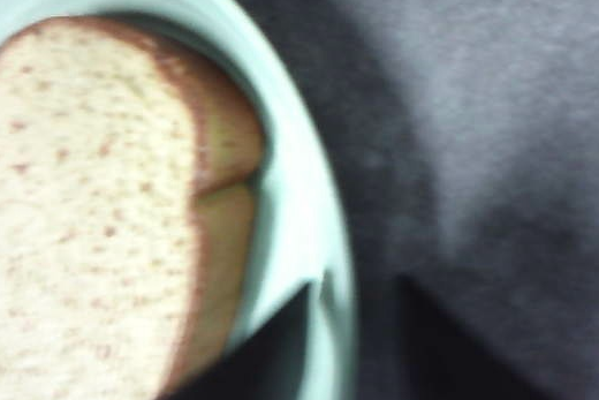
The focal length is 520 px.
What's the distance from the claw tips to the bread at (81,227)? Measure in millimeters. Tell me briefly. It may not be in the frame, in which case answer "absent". Something like 81 mm.
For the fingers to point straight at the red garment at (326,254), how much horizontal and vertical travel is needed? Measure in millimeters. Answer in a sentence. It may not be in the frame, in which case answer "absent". absent
